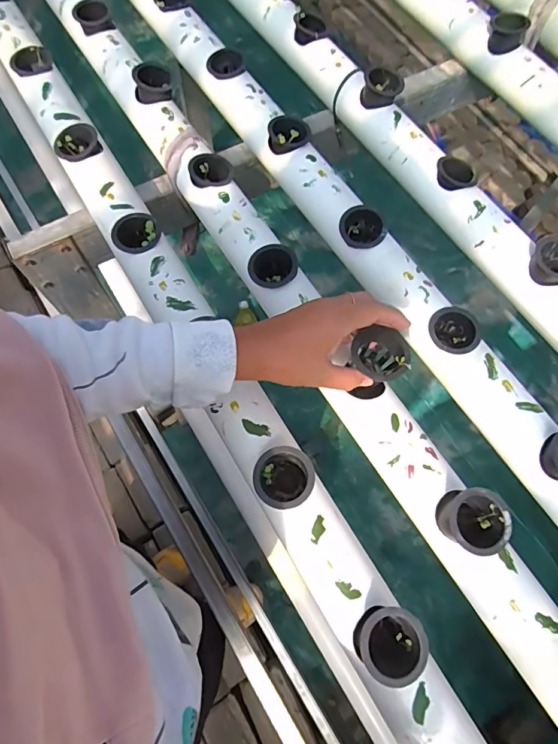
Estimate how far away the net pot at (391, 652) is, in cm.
35.5
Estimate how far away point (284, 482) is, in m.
0.382
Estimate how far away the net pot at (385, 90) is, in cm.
56.1
